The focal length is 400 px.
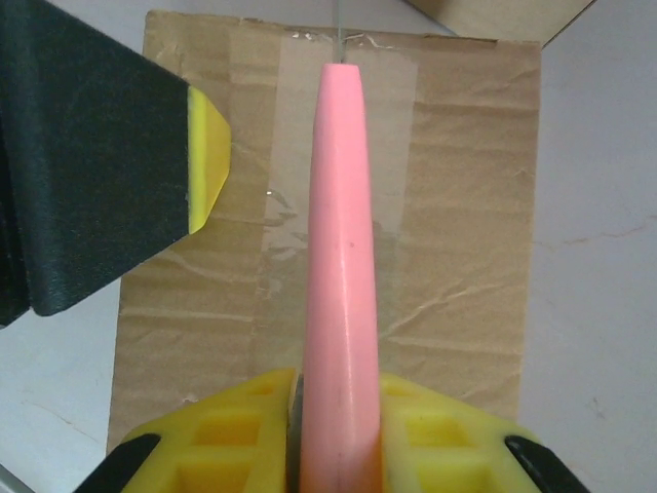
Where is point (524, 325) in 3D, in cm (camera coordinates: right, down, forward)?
(6.4, 2.5, 13.0)

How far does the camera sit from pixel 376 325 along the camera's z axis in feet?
0.221

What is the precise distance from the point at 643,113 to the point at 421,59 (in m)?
0.266

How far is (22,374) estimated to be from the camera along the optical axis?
29.0cm

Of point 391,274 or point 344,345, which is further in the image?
point 391,274

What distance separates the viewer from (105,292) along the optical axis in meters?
0.291

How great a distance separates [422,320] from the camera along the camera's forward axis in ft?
0.425

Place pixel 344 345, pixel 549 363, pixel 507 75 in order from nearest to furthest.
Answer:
pixel 344 345
pixel 507 75
pixel 549 363

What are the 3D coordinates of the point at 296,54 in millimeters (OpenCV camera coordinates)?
(-10, -62, 131)

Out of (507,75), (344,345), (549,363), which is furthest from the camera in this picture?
(549,363)

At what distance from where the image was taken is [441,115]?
130 millimetres

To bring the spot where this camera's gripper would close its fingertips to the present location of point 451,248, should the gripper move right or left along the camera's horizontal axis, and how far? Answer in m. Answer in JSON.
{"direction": "right", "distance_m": 0.039}

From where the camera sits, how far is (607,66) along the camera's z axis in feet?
0.972

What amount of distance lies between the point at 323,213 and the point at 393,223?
64 mm

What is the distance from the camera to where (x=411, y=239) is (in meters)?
0.130

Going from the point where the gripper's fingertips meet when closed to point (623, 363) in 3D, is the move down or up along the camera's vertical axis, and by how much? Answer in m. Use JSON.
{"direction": "down", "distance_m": 0.053}

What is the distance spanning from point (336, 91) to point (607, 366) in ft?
1.052

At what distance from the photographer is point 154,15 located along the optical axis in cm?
13.2

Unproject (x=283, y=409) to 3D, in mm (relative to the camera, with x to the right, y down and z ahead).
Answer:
(-8, 29, 73)

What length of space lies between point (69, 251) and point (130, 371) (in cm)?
6.5

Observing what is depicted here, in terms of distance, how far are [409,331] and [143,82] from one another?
0.101 m

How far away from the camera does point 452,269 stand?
13.0 cm

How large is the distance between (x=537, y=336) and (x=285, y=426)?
281 millimetres

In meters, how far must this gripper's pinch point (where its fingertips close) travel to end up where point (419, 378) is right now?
0.046

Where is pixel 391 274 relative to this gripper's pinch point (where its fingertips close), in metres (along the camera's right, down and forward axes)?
(0.020, -0.025, 0.036)

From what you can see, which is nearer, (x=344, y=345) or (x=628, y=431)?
(x=344, y=345)
